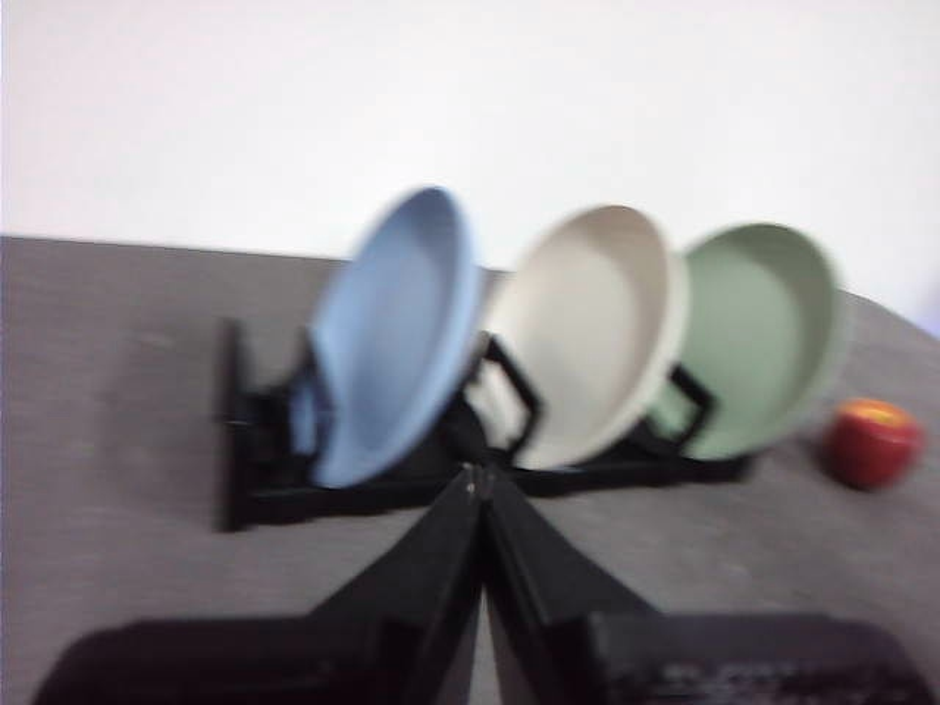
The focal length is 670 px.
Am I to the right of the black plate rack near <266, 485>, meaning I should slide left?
Yes
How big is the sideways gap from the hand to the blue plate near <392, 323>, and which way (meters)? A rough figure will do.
0.06 to the left
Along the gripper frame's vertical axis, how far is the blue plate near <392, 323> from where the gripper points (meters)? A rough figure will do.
0.06 down
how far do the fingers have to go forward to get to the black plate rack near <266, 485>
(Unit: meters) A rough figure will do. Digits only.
0.23
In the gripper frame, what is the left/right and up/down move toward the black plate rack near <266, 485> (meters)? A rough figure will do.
0.13 to the left, 0.14 down
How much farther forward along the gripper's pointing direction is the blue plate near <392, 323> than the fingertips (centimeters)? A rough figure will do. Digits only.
31
